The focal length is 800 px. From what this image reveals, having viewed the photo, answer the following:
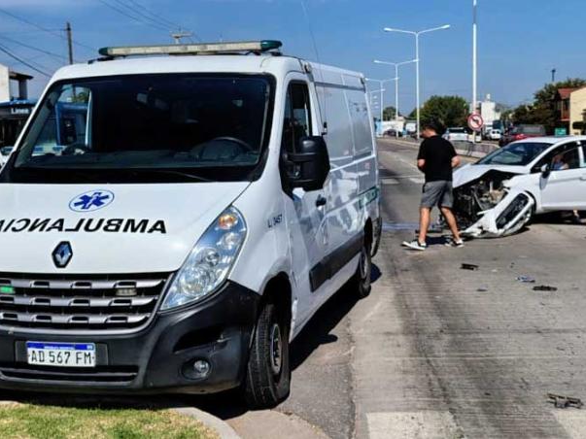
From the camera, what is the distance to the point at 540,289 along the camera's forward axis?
902 cm

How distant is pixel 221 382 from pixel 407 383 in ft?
5.67

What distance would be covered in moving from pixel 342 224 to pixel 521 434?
110 inches

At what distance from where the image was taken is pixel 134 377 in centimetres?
442

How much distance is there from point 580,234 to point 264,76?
9.38 metres

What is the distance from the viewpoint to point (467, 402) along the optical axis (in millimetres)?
5293

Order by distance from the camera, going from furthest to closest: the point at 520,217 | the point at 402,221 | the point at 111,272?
1. the point at 402,221
2. the point at 520,217
3. the point at 111,272

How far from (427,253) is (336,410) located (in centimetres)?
684

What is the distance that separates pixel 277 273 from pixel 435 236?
29.4 ft

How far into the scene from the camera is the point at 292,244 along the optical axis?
5.35 m

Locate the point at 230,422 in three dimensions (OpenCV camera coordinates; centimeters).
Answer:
(-38, 124, 494)

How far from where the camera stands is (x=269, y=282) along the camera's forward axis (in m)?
4.94

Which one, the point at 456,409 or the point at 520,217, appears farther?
the point at 520,217

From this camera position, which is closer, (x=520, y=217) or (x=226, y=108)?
(x=226, y=108)

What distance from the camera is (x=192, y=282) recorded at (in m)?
4.40

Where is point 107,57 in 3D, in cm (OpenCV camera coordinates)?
(-150, -131, 658)

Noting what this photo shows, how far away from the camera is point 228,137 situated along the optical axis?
5441mm

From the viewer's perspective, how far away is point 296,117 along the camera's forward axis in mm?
6023

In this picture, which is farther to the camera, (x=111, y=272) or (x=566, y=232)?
(x=566, y=232)

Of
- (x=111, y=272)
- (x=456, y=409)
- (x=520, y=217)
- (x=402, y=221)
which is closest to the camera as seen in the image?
(x=111, y=272)

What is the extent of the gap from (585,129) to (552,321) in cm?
7355

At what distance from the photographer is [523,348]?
6.58 metres

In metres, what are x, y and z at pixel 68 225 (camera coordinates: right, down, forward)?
(-1.27, 0.04, 4.60)
